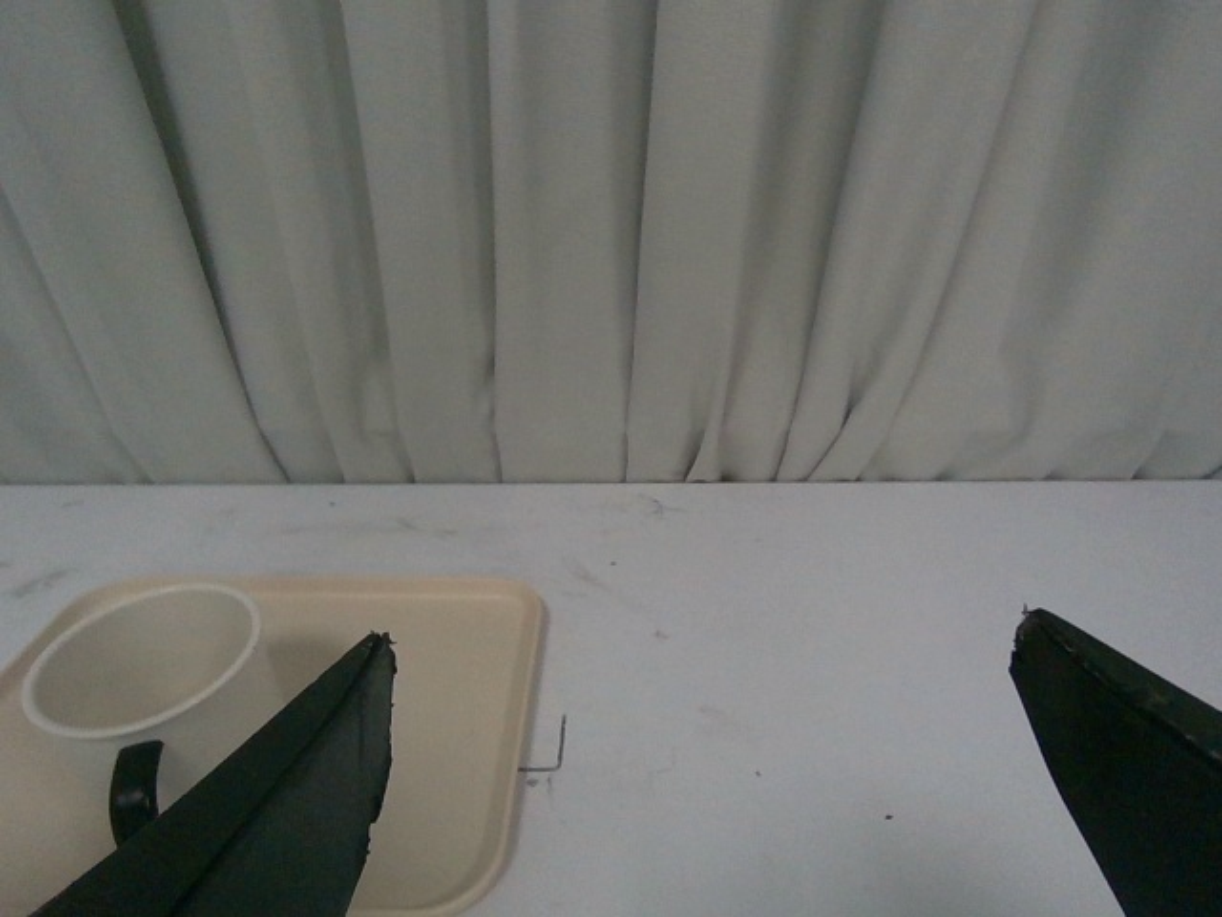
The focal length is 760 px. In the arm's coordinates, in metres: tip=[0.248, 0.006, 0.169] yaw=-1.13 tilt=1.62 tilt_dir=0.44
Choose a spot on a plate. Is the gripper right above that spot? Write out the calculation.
Plate: at (459, 728)
Where the gripper would land: below the picture
Gap right in the picture ≈ -0.098 m
Gap up in the picture ≈ 0.222 m
Picture right, in the arm's axes = (cos(yaw), sin(yaw)) = (cos(-1.13), sin(-1.13)) = (0.427, -0.904)
Picture up, in the arm's axes = (-sin(yaw), cos(yaw)) = (0.904, 0.427)
Move = gap right · picture right + gap up · picture up = -0.098 · (0.427, -0.904) + 0.222 · (0.904, 0.427) = (0.159, 0.183) m
Target = tip + move = (0.248, 0.006) + (0.159, 0.183) = (0.407, 0.189) m
Distance to move = √(0.159² + 0.183²) = 0.242 m
Lined up (within 0.02 m)? 0.242 ≥ 0.02, so no
